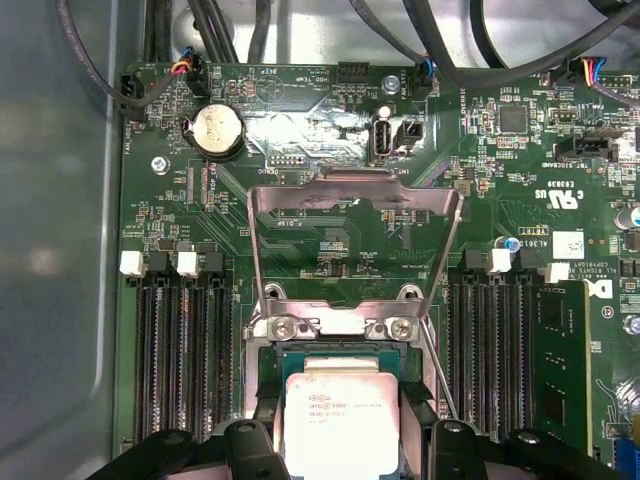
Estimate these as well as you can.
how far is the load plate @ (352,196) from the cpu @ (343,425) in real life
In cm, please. Around 8.8 centimetres, point to point.
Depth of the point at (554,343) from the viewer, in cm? Approximately 14.4 centimetres.
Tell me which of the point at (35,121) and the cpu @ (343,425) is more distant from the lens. the cpu @ (343,425)
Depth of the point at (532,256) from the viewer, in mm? The camera is 145 millimetres from the point at (532,256).
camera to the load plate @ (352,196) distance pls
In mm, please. Roughly 162 millimetres.
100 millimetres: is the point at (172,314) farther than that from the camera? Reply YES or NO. YES
